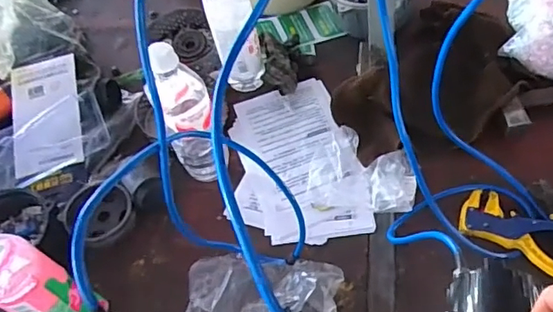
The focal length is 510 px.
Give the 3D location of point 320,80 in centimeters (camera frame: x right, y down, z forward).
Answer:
(7.7, -12.3, 83.9)

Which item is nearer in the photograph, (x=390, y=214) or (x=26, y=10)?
(x=390, y=214)

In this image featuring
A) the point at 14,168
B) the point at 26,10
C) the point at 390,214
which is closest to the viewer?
the point at 390,214

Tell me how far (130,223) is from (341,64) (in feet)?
1.342

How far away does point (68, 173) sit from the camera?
2.560 feet

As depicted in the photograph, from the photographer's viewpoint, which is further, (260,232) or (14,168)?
(14,168)

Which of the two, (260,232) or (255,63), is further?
(255,63)

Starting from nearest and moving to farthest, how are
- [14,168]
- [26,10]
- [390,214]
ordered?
[390,214]
[14,168]
[26,10]

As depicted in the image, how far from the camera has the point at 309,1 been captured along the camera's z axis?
0.960m

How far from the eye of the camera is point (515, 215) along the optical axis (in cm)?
63.3

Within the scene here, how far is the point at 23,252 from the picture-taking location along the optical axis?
546 millimetres

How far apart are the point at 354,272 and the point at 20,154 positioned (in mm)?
522

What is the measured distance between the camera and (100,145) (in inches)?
30.93

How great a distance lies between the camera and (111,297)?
0.690 meters

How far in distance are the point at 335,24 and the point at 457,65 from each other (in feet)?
0.749

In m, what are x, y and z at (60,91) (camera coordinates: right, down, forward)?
(-0.323, -0.097, 0.845)

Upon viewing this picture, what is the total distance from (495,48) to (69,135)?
68.2 cm

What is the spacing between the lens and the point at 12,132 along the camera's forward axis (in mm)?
833

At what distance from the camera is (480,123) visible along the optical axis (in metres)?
0.750

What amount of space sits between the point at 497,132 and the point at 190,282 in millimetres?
484

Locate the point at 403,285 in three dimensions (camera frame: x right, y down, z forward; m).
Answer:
(0.163, 0.164, 0.624)

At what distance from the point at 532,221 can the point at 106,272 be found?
565mm

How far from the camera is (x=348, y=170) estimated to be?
0.724 m
